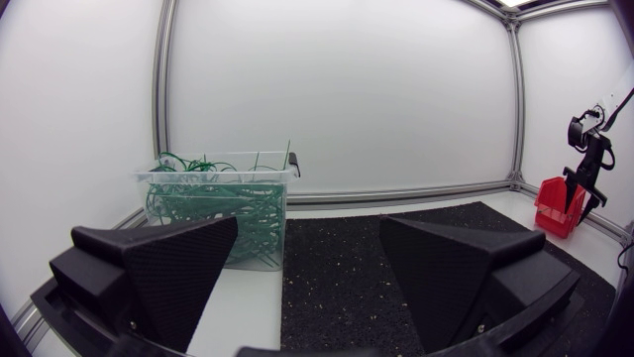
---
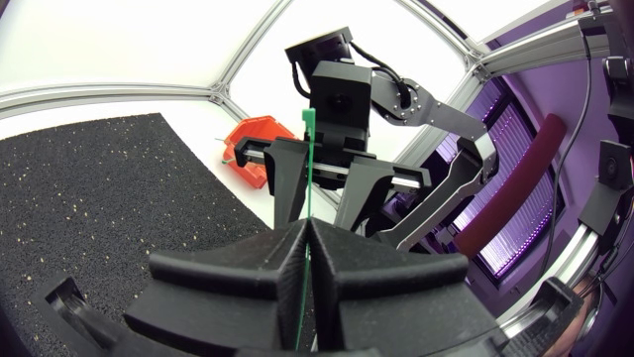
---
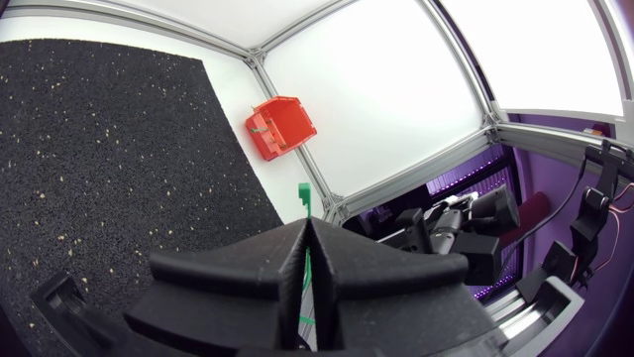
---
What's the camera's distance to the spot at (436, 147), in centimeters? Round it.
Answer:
about 77 cm
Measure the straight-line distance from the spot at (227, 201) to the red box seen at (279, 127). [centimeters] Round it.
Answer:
about 43 cm
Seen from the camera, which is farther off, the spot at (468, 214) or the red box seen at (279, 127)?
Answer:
the red box seen at (279, 127)
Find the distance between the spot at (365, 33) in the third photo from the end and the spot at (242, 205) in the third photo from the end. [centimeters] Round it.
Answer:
about 57 cm
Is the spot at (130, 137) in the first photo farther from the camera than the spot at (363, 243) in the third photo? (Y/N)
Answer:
Y
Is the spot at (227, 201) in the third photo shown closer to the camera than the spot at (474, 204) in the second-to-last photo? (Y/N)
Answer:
Y
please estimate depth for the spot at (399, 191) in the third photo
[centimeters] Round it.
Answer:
about 80 cm
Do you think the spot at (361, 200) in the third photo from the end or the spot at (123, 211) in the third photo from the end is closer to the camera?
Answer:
the spot at (123, 211) in the third photo from the end
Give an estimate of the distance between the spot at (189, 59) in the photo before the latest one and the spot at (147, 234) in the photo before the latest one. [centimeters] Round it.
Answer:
about 58 cm
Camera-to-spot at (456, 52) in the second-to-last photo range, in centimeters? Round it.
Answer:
about 62 cm
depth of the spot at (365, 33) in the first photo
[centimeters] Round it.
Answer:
about 57 cm
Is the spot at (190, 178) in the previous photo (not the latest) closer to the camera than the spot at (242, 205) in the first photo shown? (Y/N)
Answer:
N
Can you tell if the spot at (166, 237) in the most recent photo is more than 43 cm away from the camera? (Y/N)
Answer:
N
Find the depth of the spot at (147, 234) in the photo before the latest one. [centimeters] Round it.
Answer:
about 25 cm
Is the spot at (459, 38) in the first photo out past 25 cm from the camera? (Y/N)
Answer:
Y
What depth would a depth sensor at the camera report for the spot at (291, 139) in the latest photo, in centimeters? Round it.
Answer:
about 78 cm
